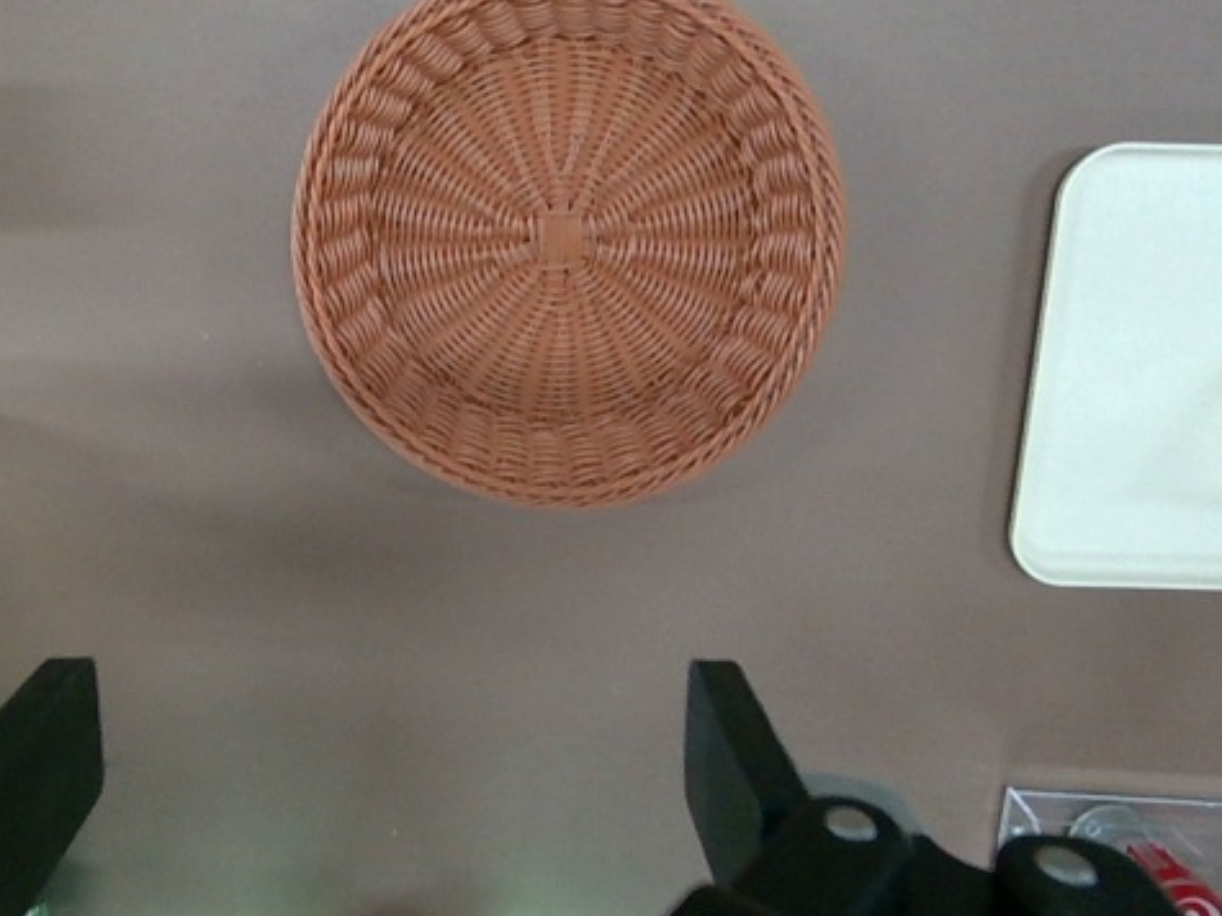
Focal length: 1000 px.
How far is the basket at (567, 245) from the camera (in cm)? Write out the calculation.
True size: about 28.7 cm
Opposite edges: (294, 231), (842, 231)
Apparent size = 842 - 294 = 548 px
Distance = focal length * true size / apparent size = 1000 * 28.7 / 548 = 52.4 cm
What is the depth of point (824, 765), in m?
0.644
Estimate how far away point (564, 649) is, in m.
0.634
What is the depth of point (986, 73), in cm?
55.2
